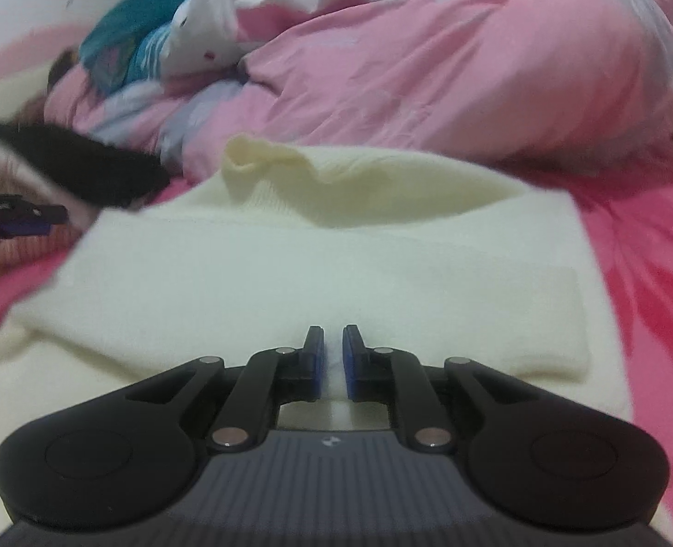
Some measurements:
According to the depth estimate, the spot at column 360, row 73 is 12 inches from the camera.
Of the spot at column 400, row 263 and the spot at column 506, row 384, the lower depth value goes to the spot at column 506, row 384.
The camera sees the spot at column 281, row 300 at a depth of 7 inches.
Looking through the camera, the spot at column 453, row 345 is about 6 inches away.
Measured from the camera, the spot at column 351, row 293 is 7 inches away.
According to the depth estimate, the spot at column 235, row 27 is 16 inches from the camera.
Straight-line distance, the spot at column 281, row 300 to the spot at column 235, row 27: 19 inches.
